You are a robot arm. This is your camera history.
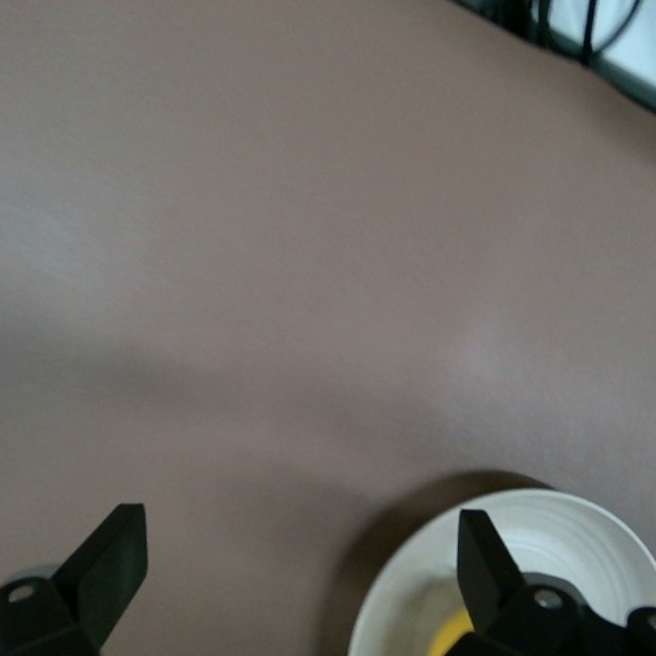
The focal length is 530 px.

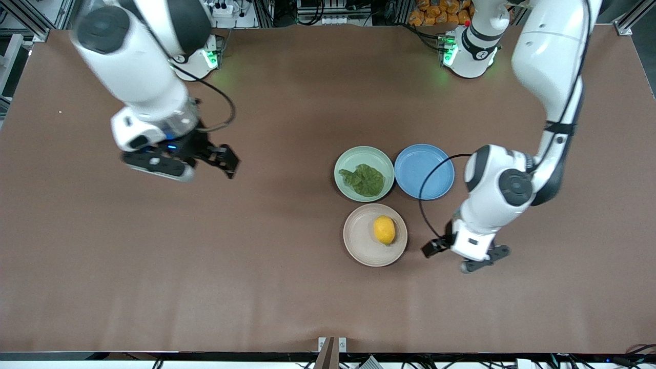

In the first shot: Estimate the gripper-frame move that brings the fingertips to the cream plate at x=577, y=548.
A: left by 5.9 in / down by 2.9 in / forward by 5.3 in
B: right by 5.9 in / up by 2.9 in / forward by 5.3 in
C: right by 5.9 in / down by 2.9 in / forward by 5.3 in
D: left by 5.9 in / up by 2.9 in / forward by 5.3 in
C
